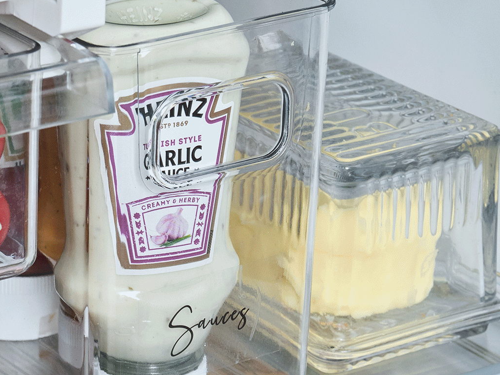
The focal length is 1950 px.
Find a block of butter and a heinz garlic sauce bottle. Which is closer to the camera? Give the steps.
Block of butter: at (344, 248), depth ≈ 91.4 cm
Heinz garlic sauce bottle: at (145, 213), depth ≈ 80.3 cm
Compare the depths: 80.3 < 91.4
Answer: heinz garlic sauce bottle
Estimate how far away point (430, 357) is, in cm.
94.4
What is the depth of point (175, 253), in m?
0.82
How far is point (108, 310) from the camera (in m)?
0.83
